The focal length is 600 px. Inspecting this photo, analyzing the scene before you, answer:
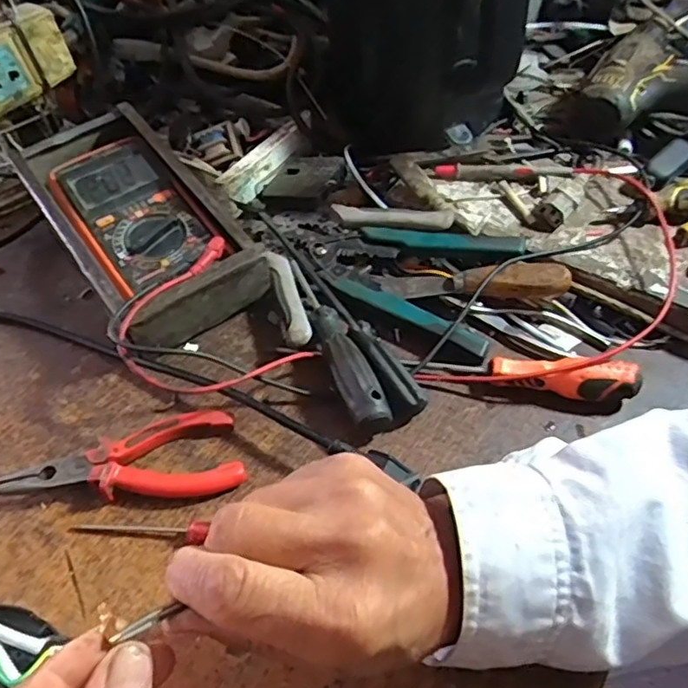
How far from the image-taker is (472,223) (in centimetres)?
48.5

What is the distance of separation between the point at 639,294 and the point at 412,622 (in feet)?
1.044

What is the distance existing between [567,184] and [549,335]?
133 mm

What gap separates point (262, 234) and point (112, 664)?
36.0 centimetres

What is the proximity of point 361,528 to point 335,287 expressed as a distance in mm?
262

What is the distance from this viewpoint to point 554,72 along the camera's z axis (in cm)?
66.9

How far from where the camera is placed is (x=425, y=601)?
22.5cm

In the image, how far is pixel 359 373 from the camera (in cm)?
37.7

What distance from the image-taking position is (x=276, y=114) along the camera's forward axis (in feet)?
1.923

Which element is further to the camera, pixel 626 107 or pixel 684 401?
pixel 626 107

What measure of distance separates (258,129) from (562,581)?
17.61 inches

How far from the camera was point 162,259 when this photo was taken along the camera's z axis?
423 millimetres

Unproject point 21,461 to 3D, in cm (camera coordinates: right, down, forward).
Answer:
(-19.8, 7.2, 36.0)

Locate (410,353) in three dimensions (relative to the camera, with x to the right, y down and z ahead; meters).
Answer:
(0.047, 0.007, 0.428)

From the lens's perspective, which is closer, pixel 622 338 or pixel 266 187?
pixel 622 338

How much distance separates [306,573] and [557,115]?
0.541 meters

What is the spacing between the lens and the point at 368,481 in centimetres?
23.3

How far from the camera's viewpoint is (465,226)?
477 millimetres

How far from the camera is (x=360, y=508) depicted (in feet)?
0.714

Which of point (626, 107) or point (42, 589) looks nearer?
point (42, 589)

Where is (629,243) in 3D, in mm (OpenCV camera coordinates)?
(219, -77, 465)

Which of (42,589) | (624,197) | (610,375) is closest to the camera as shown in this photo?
(42,589)

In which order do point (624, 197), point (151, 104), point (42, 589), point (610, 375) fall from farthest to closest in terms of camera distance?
point (151, 104)
point (624, 197)
point (610, 375)
point (42, 589)
